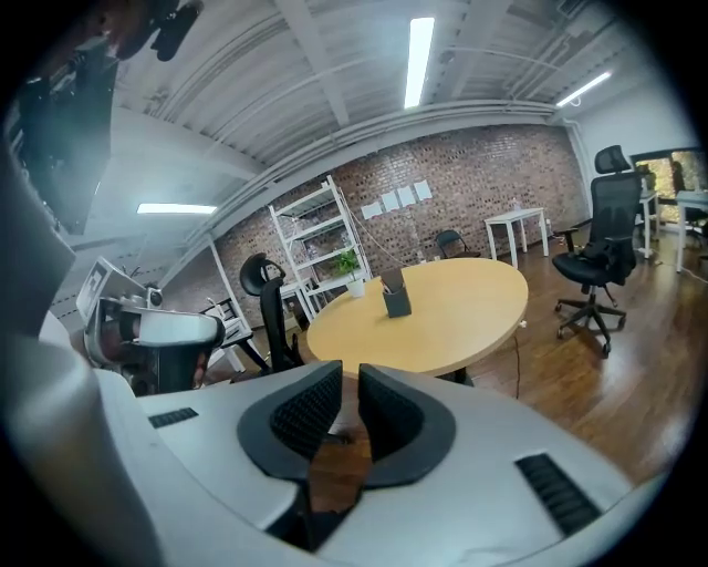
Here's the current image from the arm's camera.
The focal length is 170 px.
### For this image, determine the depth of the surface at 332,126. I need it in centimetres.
196.9 cm, roughly.

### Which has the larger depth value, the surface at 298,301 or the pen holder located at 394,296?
I think the surface at 298,301.

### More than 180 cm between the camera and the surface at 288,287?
Yes.

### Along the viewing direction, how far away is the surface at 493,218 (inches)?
Estimated at 81.3 in.

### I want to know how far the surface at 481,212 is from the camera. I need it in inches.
Approximately 86.6 in.

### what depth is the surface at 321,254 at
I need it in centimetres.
It's about 285.5 cm away.

